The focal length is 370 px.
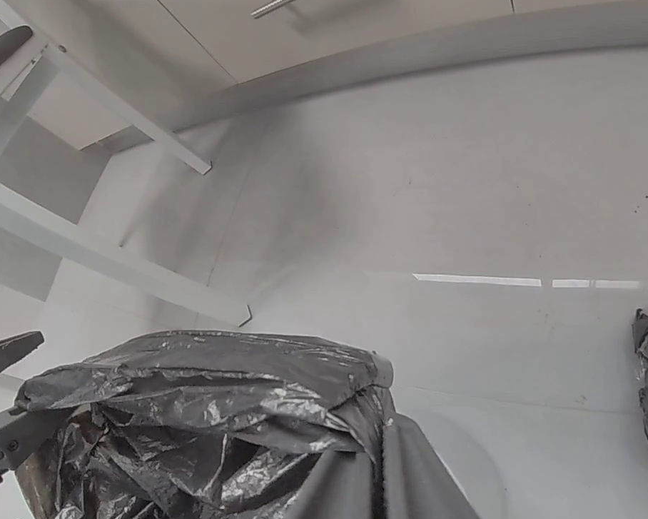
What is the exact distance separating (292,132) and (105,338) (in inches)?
22.37

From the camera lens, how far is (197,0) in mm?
438

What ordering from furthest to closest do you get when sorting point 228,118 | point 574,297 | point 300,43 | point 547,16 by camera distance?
point 228,118, point 300,43, point 547,16, point 574,297

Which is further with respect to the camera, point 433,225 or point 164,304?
point 164,304

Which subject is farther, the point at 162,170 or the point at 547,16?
the point at 162,170

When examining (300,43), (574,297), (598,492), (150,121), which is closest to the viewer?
(598,492)

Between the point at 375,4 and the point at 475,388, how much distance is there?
0.45 metres

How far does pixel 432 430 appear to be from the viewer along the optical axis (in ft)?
1.12

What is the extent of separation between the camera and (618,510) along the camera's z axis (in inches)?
8.59

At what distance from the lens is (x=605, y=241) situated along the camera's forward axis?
30.2cm

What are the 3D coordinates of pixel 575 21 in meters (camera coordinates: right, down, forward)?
(0.318, -0.304, 0.348)

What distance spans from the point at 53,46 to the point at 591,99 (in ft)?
2.54

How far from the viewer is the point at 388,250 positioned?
1.443 feet

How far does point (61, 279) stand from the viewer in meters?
0.99

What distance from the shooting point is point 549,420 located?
0.919ft

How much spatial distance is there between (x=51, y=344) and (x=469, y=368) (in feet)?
3.43

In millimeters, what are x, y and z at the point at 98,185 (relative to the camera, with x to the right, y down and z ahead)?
(-739, -224, 1104)

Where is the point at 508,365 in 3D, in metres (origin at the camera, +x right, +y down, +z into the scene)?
(0.172, 0.103, 0.318)

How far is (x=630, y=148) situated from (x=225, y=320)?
0.55 m

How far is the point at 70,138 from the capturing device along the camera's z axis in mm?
978

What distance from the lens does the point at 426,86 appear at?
20.19 inches

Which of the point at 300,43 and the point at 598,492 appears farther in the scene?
the point at 300,43

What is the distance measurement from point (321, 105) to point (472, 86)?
0.28m
